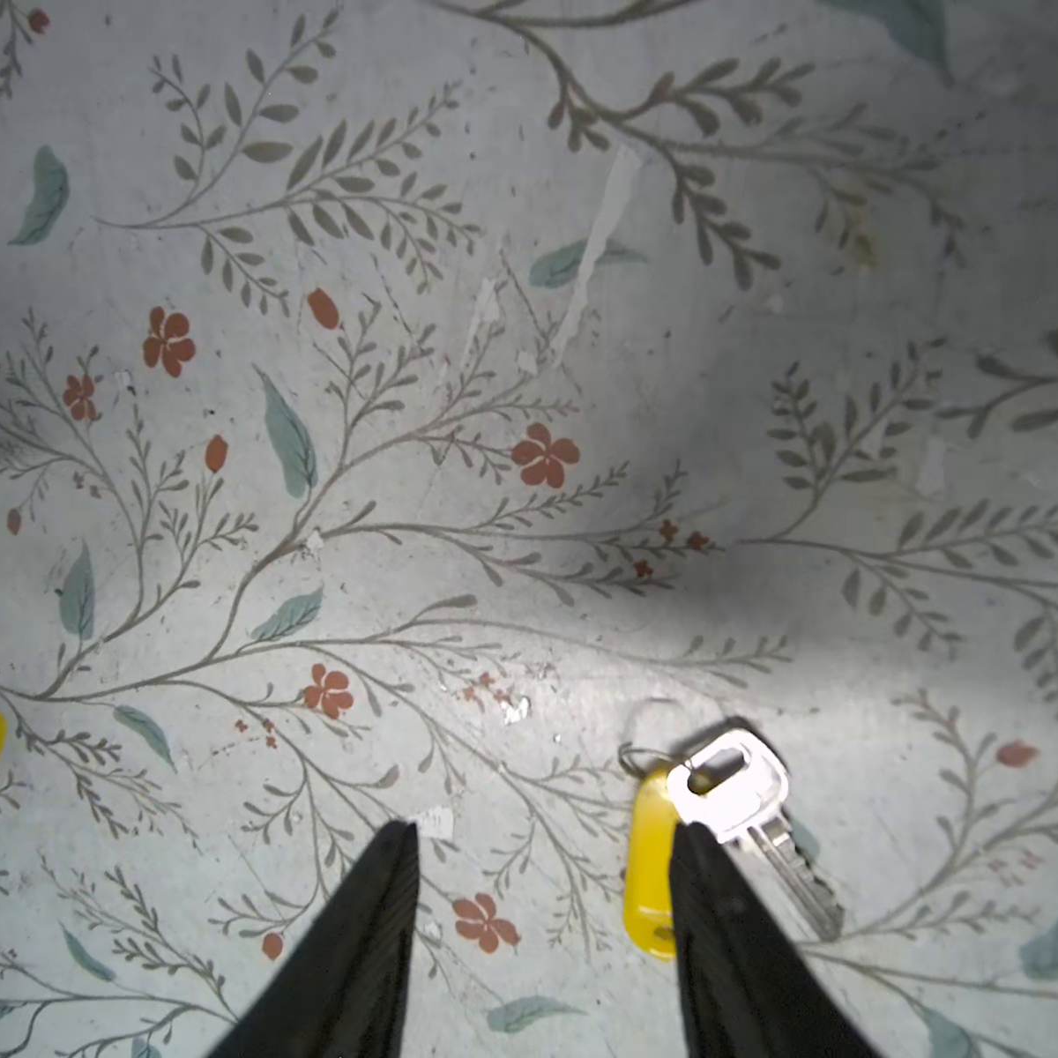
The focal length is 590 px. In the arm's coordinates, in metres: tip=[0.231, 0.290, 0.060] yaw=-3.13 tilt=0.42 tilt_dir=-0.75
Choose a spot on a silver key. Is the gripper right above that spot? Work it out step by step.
Silver key: pixel (738, 806)
Going straight down, the gripper lands at: (604, 702)
Offset right in the image ≈ 0.032 m
Offset up in the image ≈ -0.019 m
Image right, in the arm's axes = (cos(yaw), sin(yaw)) = (cos(-3.13), sin(-3.13)) = (-1.000, -0.012)
Image up, in the arm's axes = (-sin(yaw), cos(yaw)) = (0.012, -1.000)
Move = offset right * image right + offset up * image up = 0.032 * (-1.000, -0.012) + (-0.019) * (0.012, -1.000) = (-0.032, 0.019) m
New position = tip + move = (0.231, 0.290) + (-0.032, 0.019) = (0.199, 0.309) m
Distance to move = sqrt((-0.032)^2 + 0.019^2) = 0.037 m
Lined up (within 0.02 m)? 0.037 >= 0.02, so no
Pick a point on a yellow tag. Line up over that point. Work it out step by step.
Yellow tag: pixel (656, 821)
Going straight down, the gripper lands at: (604, 702)
Offset right in the image ≈ 0.014 m
Offset up in the image ≈ -0.026 m
Image right, in the arm's axes = (cos(yaw), sin(yaw)) = (cos(-3.13), sin(-3.13)) = (-1.000, -0.012)
Image up, in the arm's axes = (-sin(yaw), cos(yaw)) = (0.012, -1.000)
Move = offset right * image right + offset up * image up = 0.014 * (-1.000, -0.012) + (-0.026) * (0.012, -1.000) = (-0.014, 0.026) m
New position = tip + move = (0.231, 0.290) + (-0.014, 0.026) = (0.217, 0.316) m
Distance to move = sqrt((-0.014)^2 + 0.026^2) = 0.030 m
Lined up to begin with (within 0.02 m)? 0.030 >= 0.02, so no
